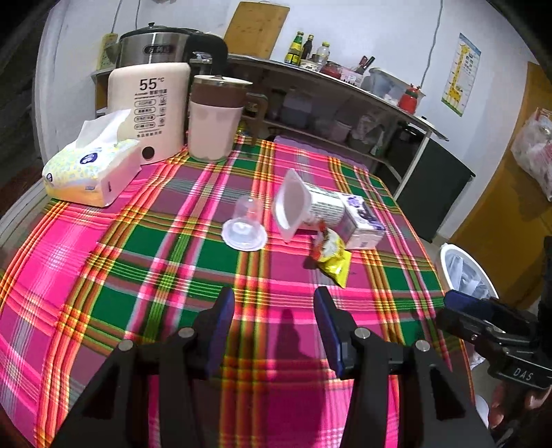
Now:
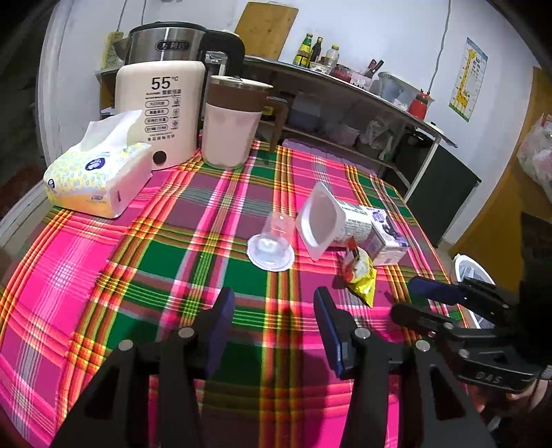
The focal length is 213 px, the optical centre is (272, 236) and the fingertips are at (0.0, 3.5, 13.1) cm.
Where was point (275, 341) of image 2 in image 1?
[243, 313]
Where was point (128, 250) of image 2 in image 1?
[115, 233]
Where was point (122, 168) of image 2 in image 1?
[113, 161]
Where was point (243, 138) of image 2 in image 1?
[224, 133]
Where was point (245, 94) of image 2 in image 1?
[226, 92]
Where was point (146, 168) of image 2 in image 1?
[135, 162]
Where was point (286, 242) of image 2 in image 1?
[260, 225]
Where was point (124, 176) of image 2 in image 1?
[114, 168]
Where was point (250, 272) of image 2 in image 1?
[223, 251]
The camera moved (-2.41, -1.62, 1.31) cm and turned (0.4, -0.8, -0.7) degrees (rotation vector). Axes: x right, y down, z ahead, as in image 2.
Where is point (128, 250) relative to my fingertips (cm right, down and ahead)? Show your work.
In image 1: (115, 233)
Lens distortion: too large to triangulate
Depth ≈ 16.0 cm
Right of the camera ≈ -13.1 cm
Down from the camera ≈ 1.2 cm
Offset = (right, down, depth) - fingertips = (-13.1, 1.2, 16.0) - (0.0, 3.5, 13.1) = (-13.1, -2.3, 2.9) cm
Would the fingertips close on that exact spot? no
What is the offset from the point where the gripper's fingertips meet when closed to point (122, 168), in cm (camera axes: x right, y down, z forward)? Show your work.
In image 1: (113, 161)
Lens distortion: too large to triangulate
Depth ≈ 16.9 cm
Right of the camera ≈ -15.3 cm
Down from the camera ≈ -7.0 cm
Offset = (right, down, depth) - fingertips = (-15.3, -7.0, 16.9) - (0.0, 3.5, 13.1) = (-15.3, -10.5, 3.8) cm
Would the fingertips close on that exact spot? no
